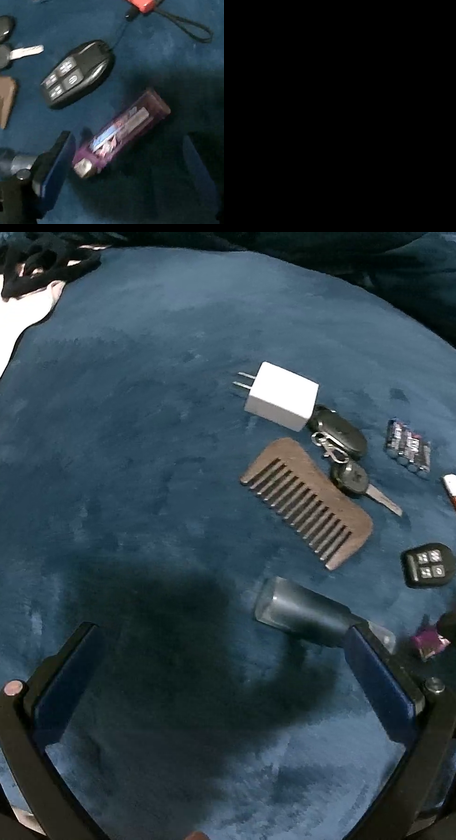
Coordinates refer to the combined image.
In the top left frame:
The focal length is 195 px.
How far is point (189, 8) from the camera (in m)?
0.13
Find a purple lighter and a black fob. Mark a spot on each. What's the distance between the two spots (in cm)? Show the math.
Purple lighter: at (122, 131), depth ≈ 12.0 cm
Black fob: at (78, 74), depth ≈ 13.5 cm
Offset in the image plane ≈ 4.8 cm
Depth offset = 13.5 - 12.0 = 1.5 cm
Distance = √(offset in the image plane² + depth offset²) = √(4.8² + 1.5²) = 5.0 cm
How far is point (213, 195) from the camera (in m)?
0.06
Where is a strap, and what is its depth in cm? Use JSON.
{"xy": [177, 19], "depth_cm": 12.9}
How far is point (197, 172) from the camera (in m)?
0.08
